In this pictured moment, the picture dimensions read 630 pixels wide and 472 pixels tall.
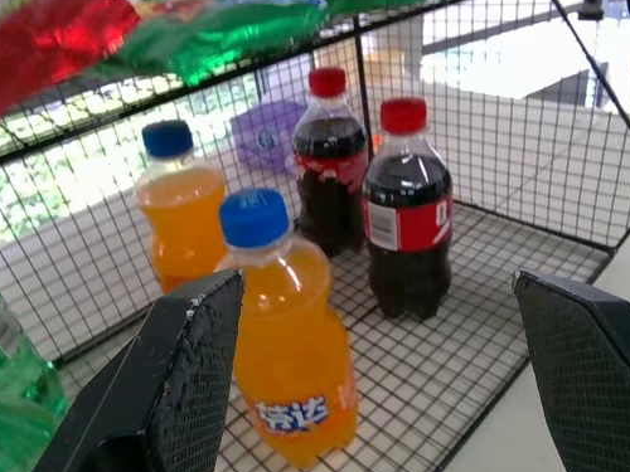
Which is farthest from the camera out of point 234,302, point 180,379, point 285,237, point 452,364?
point 452,364

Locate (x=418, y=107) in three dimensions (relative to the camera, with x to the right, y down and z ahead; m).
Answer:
(0.063, -0.078, 0.298)

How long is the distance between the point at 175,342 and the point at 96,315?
373 millimetres

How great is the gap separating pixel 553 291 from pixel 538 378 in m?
0.020

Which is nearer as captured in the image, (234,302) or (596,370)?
(596,370)

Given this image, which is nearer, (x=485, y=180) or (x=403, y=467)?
(x=403, y=467)

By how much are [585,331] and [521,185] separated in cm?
45.0

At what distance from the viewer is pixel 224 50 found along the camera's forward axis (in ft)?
0.530

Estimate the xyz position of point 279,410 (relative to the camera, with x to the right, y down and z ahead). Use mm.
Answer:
(-17, 85, 239)

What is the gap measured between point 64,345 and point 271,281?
0.241 m

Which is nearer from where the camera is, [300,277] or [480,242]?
[300,277]

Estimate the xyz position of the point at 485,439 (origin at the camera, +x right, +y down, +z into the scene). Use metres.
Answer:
(0.094, 0.113, 0.266)

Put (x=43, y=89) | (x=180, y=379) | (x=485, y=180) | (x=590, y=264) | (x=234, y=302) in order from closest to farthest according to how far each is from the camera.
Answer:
(x=180, y=379), (x=234, y=302), (x=43, y=89), (x=590, y=264), (x=485, y=180)

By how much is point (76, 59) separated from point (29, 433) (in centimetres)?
13.4

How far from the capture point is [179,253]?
0.320 meters

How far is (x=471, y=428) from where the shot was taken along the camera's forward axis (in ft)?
0.893

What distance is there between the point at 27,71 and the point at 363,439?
239 millimetres

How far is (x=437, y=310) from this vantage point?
0.353 meters

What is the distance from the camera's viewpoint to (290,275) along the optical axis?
0.725 feet

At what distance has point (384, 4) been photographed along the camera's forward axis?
20.8cm

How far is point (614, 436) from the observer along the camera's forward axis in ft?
0.219

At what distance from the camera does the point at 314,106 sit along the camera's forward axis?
0.380 metres

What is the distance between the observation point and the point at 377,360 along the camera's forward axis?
0.329 meters
